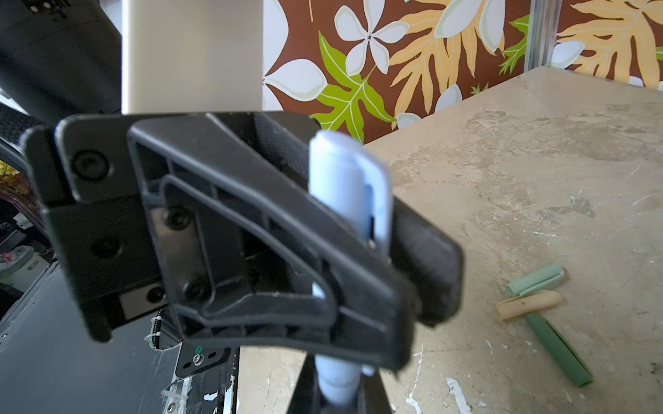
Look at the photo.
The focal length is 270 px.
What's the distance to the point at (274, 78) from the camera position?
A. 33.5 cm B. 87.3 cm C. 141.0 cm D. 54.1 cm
D. 54.1 cm
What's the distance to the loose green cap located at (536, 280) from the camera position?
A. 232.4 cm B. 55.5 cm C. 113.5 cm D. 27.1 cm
D. 27.1 cm
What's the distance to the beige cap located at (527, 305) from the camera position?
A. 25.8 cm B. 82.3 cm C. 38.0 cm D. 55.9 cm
A. 25.8 cm
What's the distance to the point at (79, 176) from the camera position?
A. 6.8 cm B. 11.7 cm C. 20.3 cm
A. 6.8 cm
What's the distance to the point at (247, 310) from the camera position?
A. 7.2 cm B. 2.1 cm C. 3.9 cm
A. 7.2 cm
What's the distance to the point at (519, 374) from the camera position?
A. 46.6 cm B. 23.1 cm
B. 23.1 cm
